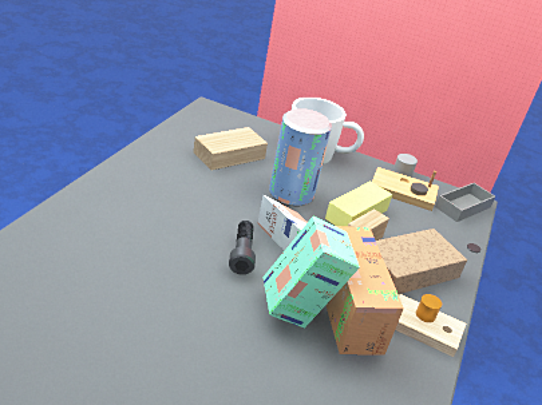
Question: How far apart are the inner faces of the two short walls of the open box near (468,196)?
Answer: 3.3 inches

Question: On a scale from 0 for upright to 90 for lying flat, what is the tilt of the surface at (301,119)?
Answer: 89 degrees

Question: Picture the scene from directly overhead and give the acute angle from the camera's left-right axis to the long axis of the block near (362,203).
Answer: 46 degrees

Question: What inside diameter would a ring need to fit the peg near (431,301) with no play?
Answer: 0.9 inches

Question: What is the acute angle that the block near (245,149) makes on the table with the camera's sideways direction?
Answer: 35 degrees

